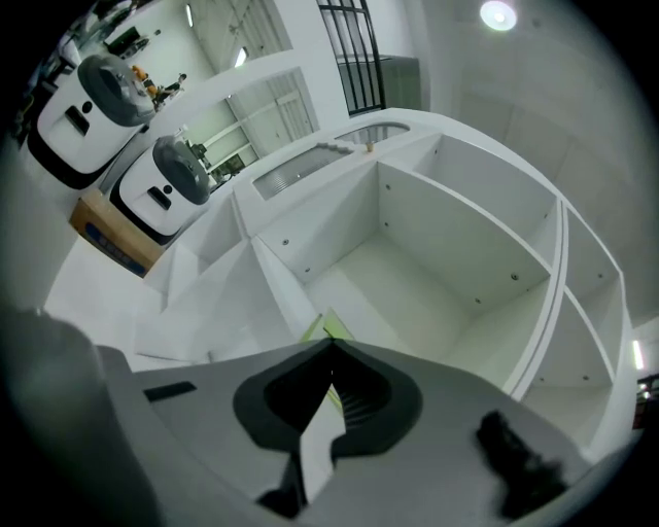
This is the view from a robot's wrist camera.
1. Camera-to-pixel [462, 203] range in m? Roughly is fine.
I'd estimate 0.21 meters.
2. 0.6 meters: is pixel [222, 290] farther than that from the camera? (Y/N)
N
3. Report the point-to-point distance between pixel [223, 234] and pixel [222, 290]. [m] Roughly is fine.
~0.27 meters
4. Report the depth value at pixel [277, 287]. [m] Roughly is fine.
Depth: 0.20 meters.
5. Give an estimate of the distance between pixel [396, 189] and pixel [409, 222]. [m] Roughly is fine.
About 0.09 meters apart.
